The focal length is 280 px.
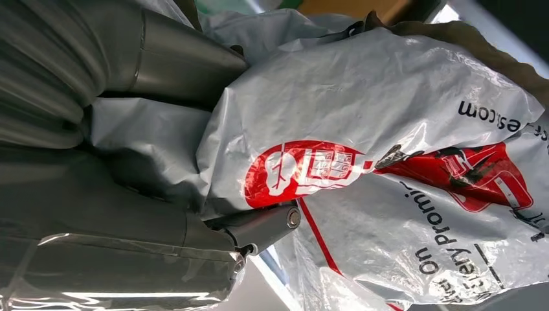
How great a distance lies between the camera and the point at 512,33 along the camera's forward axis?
0.250 metres

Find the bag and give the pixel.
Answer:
[388,162]
